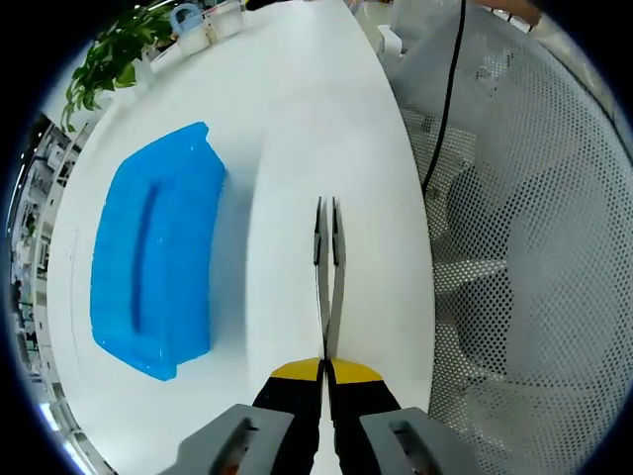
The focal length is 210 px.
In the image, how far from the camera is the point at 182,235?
0.10 meters

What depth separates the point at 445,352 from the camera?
13.4 centimetres

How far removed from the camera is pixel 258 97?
0.582 ft

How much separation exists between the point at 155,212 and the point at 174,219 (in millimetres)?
101

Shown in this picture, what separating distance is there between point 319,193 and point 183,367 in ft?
0.59

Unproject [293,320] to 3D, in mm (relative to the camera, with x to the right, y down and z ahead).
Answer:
(-23, 41, 130)

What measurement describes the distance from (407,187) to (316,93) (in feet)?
0.47

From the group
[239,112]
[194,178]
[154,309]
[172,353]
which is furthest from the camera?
[239,112]

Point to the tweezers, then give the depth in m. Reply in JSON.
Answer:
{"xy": [327, 267], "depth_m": 0.135}

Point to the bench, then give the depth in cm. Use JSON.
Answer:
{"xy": [297, 118], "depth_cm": 16.5}

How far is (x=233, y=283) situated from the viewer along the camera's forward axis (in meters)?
0.14

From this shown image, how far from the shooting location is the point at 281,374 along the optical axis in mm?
83

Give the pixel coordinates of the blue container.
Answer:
(147, 258)

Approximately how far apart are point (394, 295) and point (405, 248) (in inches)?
1.27

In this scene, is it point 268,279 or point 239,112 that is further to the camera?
point 239,112

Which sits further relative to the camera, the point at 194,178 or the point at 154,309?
the point at 154,309

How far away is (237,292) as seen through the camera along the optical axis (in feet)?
0.44

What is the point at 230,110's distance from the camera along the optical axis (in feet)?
0.58

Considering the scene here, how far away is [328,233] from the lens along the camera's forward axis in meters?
0.14

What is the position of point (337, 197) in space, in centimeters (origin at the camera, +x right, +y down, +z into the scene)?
(0.7, -4.2, 14.5)
